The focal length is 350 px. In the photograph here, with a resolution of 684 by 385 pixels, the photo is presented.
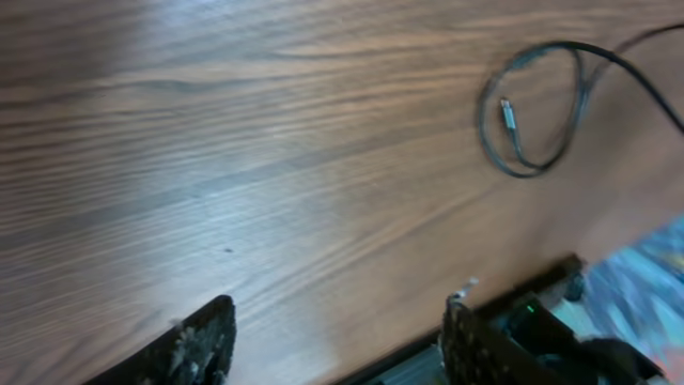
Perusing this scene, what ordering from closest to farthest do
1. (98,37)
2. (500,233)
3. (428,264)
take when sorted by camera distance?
(98,37)
(428,264)
(500,233)

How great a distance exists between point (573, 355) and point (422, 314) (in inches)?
6.76

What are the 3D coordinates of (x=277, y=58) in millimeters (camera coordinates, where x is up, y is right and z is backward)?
(82, -40, -211)

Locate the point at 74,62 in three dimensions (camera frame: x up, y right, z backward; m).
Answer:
(0.064, -0.132, -0.169)

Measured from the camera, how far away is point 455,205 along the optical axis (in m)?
0.356

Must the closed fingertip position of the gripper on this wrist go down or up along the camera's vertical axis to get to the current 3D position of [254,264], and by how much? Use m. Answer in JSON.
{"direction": "down", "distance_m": 0.023}

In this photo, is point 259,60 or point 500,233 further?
point 500,233

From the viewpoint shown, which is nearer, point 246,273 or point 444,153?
point 246,273

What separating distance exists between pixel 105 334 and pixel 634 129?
619 mm

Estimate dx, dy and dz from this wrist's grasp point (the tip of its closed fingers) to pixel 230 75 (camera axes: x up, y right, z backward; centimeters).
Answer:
(10.3, -6.5, -10.8)

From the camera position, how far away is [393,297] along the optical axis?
381 millimetres

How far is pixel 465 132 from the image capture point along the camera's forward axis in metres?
0.313

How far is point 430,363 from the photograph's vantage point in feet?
1.476

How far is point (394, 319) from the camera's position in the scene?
0.401 meters

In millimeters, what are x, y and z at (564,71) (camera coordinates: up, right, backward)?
(120, 217, -337)

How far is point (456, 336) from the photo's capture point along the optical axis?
84mm

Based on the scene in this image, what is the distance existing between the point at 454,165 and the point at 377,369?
0.264 m

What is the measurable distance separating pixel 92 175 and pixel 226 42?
107 millimetres

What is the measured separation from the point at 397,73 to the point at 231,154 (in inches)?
5.17

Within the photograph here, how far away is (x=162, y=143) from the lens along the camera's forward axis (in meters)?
0.204

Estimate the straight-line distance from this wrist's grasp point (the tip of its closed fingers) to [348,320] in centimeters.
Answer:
28.5

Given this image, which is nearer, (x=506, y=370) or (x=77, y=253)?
(x=506, y=370)

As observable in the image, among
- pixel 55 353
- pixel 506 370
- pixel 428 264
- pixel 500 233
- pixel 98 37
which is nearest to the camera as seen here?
pixel 506 370

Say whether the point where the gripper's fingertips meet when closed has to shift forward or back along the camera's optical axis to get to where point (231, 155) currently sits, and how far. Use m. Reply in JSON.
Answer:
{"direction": "forward", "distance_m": 0.130}

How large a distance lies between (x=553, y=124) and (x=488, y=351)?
1.225ft

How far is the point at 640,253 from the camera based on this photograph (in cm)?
85.7

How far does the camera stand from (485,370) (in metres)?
0.069
